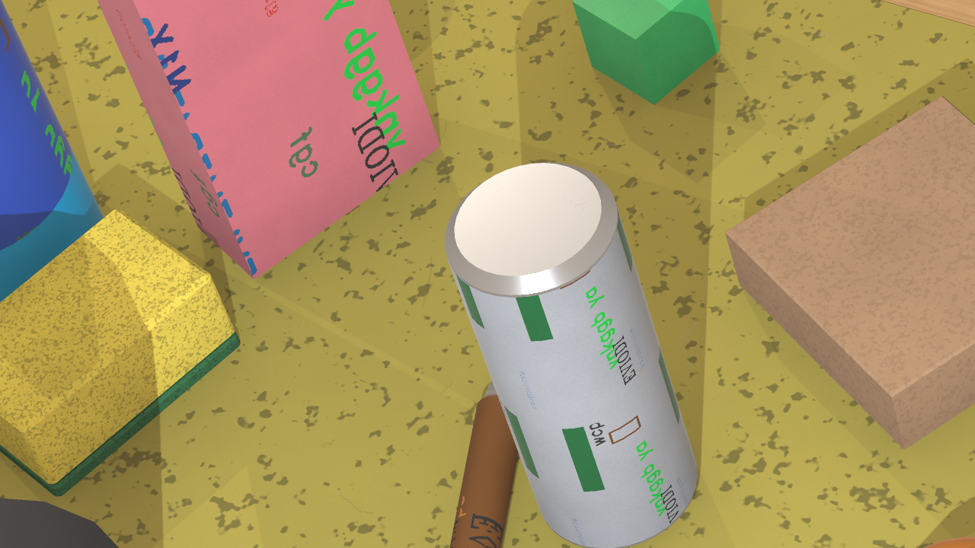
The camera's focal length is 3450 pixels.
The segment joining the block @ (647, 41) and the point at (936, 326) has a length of 0.176 metres.
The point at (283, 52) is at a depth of 1.176 metres.
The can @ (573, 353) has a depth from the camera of 1.033 metres.
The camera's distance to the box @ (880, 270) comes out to 1.121 metres.
